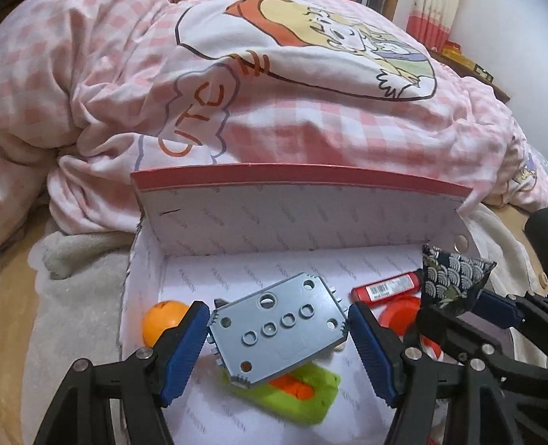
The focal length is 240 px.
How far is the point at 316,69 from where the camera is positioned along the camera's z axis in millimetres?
170

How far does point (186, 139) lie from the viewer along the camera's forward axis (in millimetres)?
184

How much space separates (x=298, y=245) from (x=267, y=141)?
3.56 inches

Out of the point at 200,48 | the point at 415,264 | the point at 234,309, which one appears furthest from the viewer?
the point at 415,264

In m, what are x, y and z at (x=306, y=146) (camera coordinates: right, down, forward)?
(0.025, -0.060, 0.180)

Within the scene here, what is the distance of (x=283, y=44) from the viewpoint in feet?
0.552

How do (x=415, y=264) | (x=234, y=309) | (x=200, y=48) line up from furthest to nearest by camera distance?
(x=415, y=264), (x=200, y=48), (x=234, y=309)

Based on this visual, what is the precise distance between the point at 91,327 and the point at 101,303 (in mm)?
23

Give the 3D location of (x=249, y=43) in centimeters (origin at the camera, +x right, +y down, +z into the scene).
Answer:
(-2.1, -15.2, 16.1)

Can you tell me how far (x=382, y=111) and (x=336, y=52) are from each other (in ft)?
0.233

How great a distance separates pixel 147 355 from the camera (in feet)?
0.222

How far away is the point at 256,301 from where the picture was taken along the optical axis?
111 mm

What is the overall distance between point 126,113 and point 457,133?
31.8 cm

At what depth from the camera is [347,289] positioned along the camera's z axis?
7.42 inches

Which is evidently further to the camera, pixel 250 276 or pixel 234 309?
pixel 250 276

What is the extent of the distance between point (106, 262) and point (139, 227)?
73 mm

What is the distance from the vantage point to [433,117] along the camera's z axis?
19.1 centimetres

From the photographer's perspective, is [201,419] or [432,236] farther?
[432,236]

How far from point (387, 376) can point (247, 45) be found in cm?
23.0

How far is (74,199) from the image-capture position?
0.168 metres

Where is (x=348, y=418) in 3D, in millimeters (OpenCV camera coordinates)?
(51, 134, 119)

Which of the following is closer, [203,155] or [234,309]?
[234,309]

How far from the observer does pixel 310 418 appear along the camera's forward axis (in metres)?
0.108
